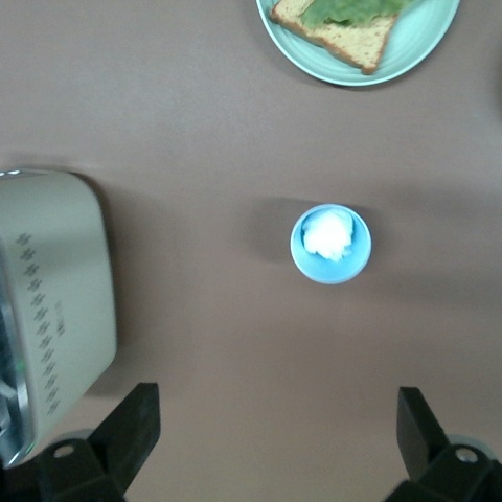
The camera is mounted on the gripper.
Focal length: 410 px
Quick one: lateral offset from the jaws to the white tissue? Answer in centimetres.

To line the gripper up with the white tissue, it needs to move 3.5 centimeters right.

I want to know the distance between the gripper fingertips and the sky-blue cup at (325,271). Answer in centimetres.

The distance separating the sky-blue cup at (325,271) from the fingertips is 27.2 centimeters.

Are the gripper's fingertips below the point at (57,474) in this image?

No.

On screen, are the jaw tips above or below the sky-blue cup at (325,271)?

The jaw tips appear below the sky-blue cup at (325,271) in the image.

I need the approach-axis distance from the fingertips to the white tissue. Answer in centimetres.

Along the tool axis, the white tissue sits beyond the tool tip by 27.5 centimeters.

